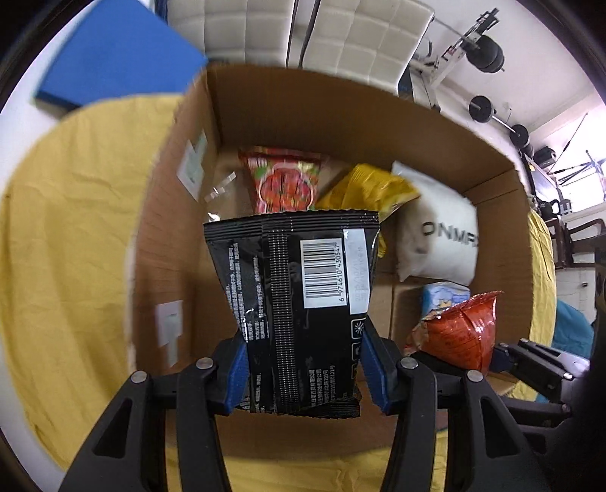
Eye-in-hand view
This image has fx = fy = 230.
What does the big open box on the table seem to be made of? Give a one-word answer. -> Cardboard
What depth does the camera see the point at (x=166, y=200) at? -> 12.8 cm.
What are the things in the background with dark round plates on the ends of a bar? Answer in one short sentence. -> They look like barbells with weight plates.
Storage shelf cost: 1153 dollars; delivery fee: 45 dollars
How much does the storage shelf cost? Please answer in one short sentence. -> The storage shelf costs 1153 dollars.
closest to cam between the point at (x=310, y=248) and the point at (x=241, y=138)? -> The point at (x=310, y=248).
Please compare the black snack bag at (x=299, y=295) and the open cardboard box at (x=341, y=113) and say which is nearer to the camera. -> The black snack bag.
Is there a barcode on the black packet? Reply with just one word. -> Yes
